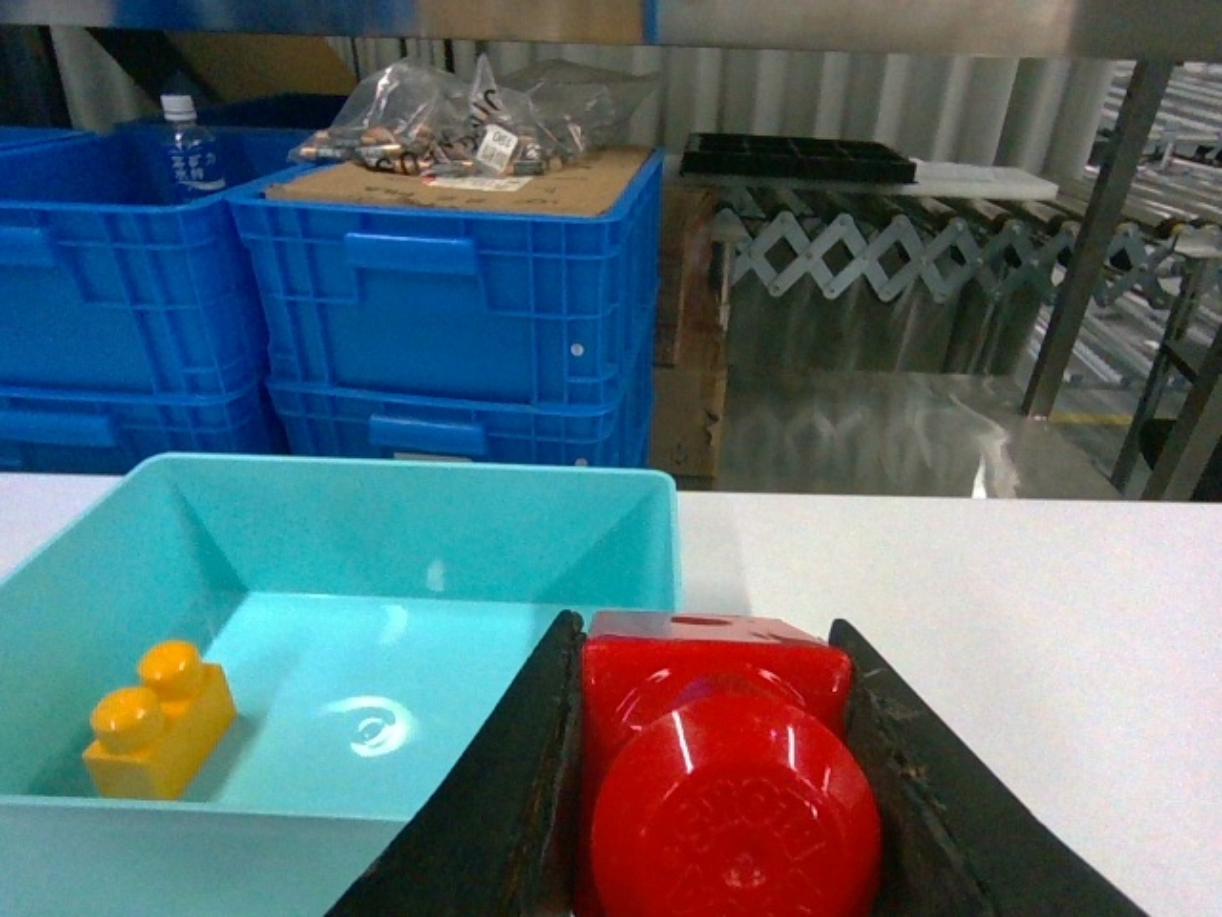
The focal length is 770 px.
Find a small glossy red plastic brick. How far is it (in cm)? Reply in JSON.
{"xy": [728, 801], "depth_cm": 6.8}
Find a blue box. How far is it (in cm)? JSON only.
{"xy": [440, 304], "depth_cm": 61.9}
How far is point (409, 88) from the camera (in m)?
0.77
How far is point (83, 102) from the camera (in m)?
1.34
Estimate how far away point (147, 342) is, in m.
0.62
